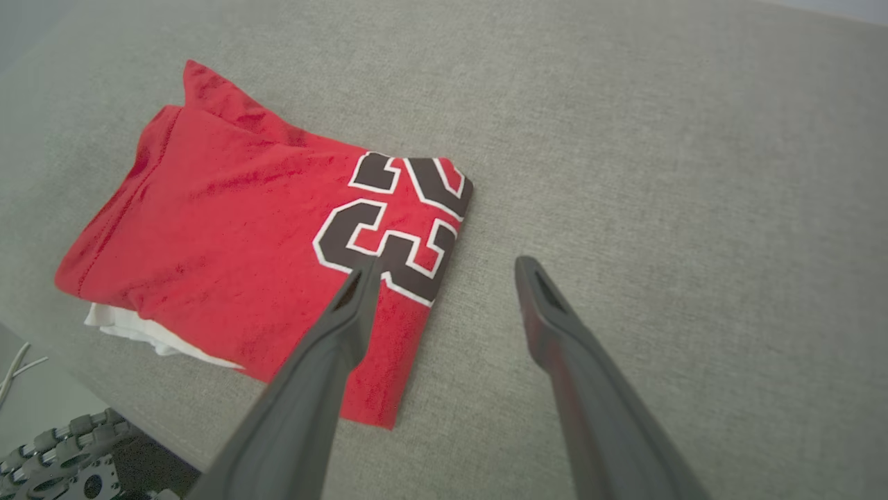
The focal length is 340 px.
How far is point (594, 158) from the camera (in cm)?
21.6
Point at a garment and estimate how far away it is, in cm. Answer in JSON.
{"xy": [229, 235], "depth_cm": 18.3}
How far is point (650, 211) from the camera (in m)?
0.198
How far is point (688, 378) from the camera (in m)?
0.164
